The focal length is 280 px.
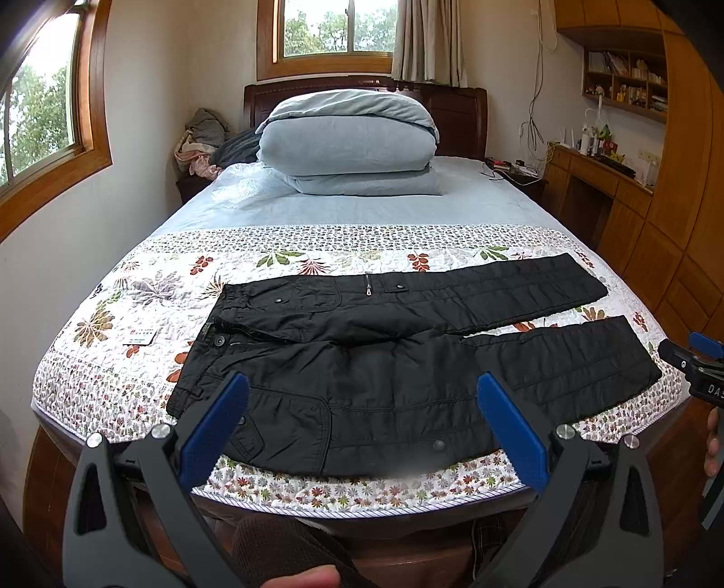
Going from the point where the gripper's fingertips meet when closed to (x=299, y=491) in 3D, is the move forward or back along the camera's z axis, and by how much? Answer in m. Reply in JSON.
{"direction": "forward", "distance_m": 0.150}

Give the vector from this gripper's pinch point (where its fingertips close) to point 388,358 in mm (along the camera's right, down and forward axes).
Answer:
(38, 62, 305)

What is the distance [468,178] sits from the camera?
4.401 feet

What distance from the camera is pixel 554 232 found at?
864 mm

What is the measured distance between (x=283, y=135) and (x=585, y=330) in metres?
1.11

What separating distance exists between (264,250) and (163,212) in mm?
1443

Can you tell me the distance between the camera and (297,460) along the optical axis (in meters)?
0.30

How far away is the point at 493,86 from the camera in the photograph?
1.57 m

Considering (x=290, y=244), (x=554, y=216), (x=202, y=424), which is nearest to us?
(x=202, y=424)

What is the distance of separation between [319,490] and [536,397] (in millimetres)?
350

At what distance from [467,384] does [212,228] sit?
0.91 meters

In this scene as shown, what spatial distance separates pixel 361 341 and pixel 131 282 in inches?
25.77

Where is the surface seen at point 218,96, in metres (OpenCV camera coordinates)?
(-1.131, -1.567, 1.514)

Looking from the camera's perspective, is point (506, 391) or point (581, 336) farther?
point (581, 336)

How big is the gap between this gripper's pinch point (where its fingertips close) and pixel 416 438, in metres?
0.26

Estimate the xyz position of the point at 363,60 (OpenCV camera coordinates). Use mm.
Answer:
(-10, -1725, 1475)

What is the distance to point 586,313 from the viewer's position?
51.0 cm

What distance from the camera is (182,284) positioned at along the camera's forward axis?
590 millimetres

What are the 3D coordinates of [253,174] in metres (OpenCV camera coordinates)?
(-0.510, -0.566, 1.115)

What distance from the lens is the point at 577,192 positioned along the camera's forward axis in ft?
5.67

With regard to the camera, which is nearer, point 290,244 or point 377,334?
point 377,334

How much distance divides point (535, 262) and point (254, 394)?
74.7 cm

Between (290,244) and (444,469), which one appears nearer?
(444,469)

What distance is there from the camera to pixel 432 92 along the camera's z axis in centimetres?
158.7

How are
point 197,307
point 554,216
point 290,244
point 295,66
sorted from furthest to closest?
point 554,216 → point 295,66 → point 290,244 → point 197,307

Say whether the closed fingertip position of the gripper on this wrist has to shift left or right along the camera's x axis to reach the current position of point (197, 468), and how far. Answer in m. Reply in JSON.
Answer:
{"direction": "left", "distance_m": 0.055}

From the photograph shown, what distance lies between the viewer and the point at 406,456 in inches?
12.24
